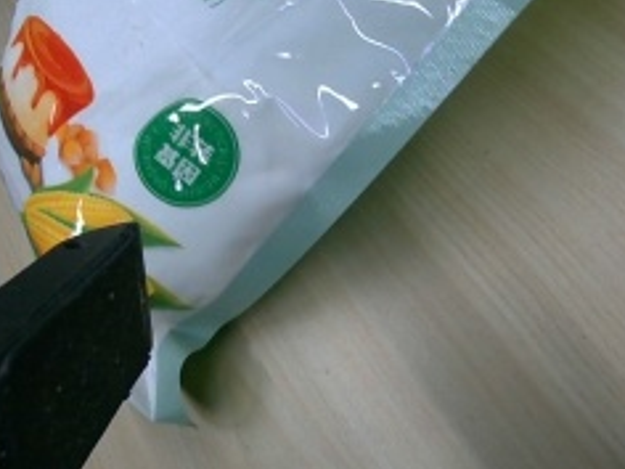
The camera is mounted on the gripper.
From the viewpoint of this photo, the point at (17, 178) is 16.6 cm away.
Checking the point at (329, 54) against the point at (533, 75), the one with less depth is the point at (329, 54).
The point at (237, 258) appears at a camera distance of 14.4 cm.
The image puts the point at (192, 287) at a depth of 14.7 cm.
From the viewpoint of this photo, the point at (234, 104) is 13.6 cm away.
